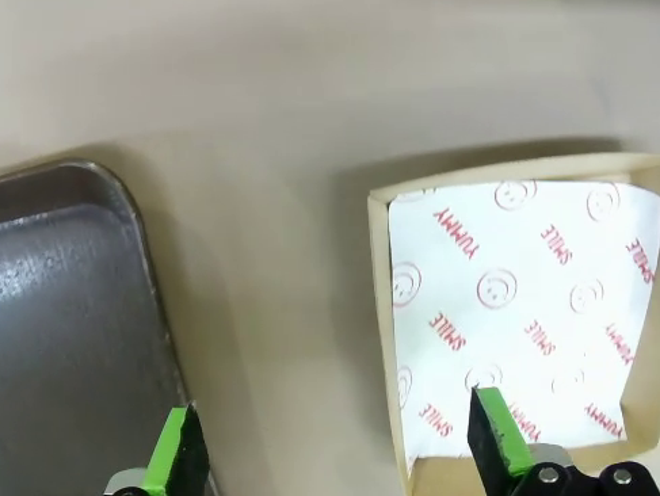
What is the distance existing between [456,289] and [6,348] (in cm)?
22.4

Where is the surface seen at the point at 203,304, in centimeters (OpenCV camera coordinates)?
(-5.5, 2.4, 20.7)

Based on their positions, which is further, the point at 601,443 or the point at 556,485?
the point at 601,443

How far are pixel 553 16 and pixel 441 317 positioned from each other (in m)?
0.14

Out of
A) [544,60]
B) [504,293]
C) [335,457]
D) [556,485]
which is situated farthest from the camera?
[335,457]

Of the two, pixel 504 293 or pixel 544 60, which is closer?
pixel 544 60

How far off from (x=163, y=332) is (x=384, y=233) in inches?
3.92

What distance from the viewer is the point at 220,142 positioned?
19.1 cm

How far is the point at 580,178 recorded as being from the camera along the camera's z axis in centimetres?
18.8

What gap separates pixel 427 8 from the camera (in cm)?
17.7

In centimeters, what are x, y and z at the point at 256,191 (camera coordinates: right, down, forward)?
(-2.9, -2.3, 19.5)

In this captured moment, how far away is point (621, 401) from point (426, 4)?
0.696 feet

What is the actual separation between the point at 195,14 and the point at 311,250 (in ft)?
0.36

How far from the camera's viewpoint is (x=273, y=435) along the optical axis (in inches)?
8.71

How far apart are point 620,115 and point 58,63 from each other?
248 mm

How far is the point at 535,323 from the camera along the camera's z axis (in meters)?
0.20

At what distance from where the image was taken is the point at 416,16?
0.18 metres

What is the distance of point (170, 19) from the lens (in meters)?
0.18

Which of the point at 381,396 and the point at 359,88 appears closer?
the point at 359,88

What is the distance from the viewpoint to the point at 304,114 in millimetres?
188

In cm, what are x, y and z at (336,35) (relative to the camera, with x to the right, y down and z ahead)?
(0.2, -8.3, 18.1)

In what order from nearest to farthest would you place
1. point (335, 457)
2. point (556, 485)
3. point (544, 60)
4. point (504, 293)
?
point (556, 485)
point (544, 60)
point (504, 293)
point (335, 457)

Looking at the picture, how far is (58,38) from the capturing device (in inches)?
7.15
